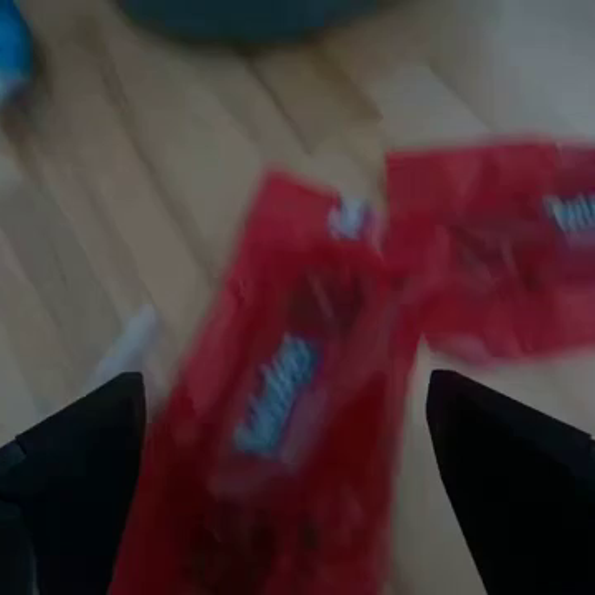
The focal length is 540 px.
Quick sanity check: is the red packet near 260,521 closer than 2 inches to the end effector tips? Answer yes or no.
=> yes
